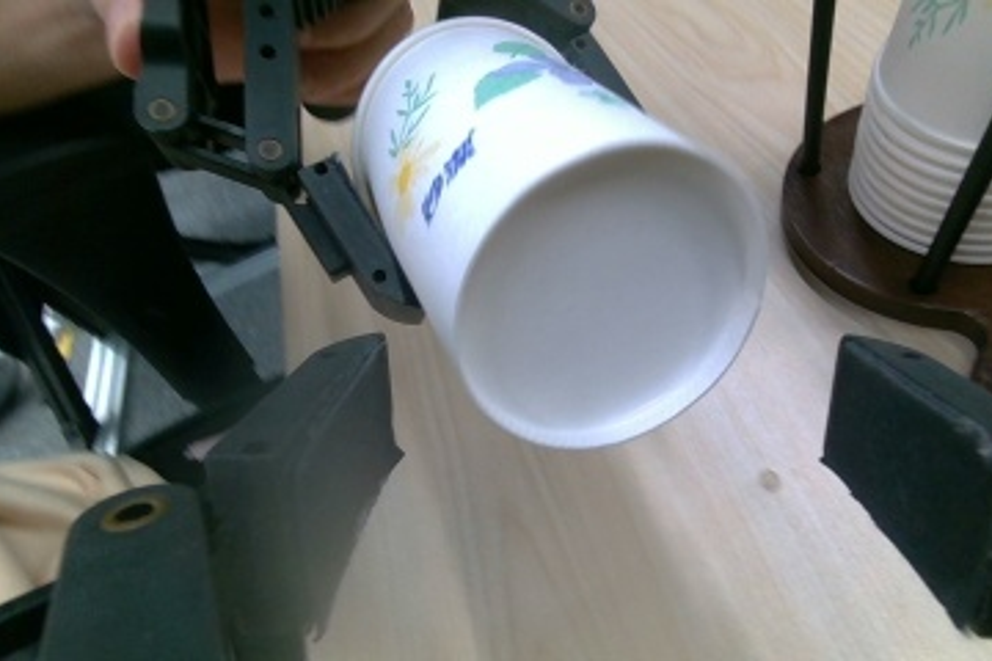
Before I do anything, I need to know how wide the cup seen at <574, 224> is. Use centimetres.
4.6
How far is the cup seen at <574, 224> from where the picture was taken (centimetres)?
8.4
